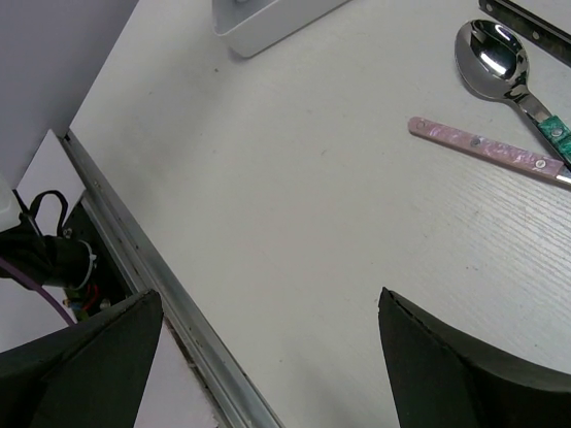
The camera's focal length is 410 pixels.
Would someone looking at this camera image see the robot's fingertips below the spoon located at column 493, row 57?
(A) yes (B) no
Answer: (A)
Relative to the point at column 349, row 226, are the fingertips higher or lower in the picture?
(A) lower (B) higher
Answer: (A)
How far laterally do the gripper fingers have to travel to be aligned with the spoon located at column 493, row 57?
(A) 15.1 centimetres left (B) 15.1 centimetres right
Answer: (B)
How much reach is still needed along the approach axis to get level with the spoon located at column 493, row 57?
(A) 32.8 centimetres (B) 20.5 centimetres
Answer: (B)
